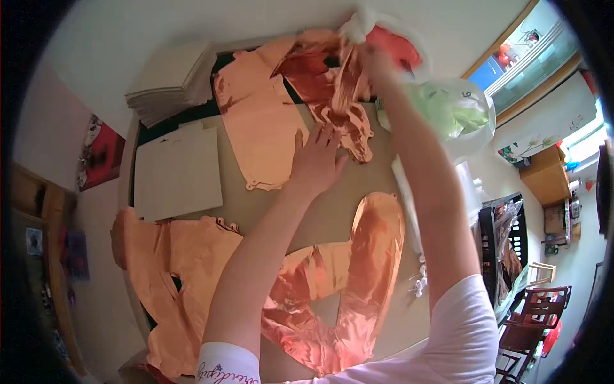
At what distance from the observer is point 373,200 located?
0.373 metres

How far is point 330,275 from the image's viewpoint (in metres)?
0.330

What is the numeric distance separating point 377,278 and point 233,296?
0.264 m

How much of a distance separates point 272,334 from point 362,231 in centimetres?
28.4

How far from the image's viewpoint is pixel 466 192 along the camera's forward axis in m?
0.382

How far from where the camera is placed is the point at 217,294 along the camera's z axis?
229mm

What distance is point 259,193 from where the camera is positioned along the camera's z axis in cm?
34.5

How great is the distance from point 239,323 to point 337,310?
18.3cm

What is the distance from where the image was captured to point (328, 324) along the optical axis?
1.029 feet

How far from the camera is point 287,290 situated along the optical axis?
314 millimetres

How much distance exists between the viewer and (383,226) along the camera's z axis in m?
0.366

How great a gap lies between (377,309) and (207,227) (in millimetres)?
364

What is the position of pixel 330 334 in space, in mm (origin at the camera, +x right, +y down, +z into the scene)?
(37, 292, 318)

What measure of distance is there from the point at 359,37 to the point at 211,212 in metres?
0.582

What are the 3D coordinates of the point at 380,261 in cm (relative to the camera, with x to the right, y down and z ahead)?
(13.3, 14.0, 35.1)

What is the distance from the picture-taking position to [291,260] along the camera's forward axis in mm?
329

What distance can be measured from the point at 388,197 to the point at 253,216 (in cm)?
26.6

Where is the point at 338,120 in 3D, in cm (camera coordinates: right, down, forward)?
(5.7, -15.1, 40.1)
